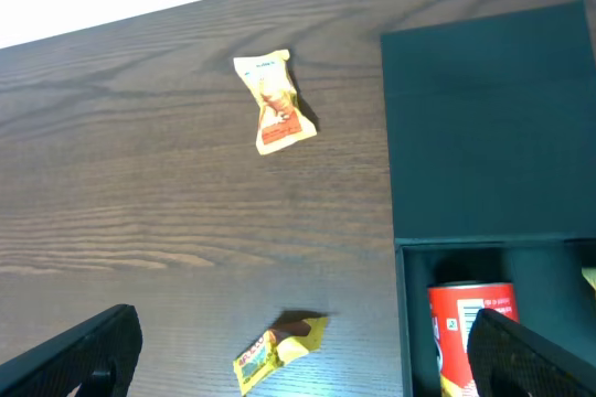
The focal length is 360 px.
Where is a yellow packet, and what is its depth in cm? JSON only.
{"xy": [285, 127], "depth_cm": 38.2}
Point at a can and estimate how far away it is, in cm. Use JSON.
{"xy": [457, 299], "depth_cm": 27.5}
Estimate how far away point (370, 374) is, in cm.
34.5
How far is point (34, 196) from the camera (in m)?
0.488
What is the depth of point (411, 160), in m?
0.326
